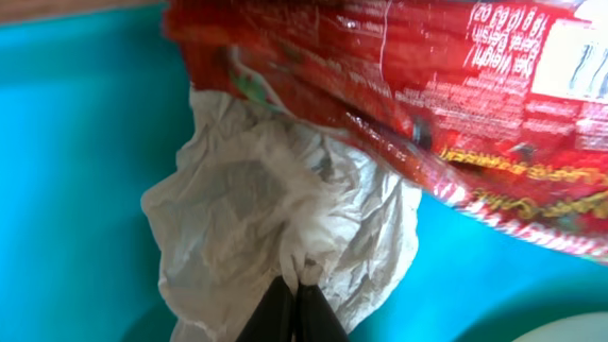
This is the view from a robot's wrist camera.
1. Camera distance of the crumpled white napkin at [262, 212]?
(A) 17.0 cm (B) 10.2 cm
B
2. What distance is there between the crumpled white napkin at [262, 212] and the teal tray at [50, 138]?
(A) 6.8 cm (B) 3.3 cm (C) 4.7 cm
A
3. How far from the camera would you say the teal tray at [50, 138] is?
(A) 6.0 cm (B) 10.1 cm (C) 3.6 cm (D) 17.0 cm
B
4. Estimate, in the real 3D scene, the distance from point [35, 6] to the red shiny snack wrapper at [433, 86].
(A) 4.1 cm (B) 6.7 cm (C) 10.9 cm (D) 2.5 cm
C
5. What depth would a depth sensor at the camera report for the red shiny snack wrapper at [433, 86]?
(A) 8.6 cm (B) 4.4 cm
A
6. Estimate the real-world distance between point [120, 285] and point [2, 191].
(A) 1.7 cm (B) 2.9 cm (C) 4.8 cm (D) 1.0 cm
C
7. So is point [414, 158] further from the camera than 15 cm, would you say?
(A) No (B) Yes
A
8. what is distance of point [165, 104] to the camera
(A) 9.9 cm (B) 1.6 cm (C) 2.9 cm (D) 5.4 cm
A
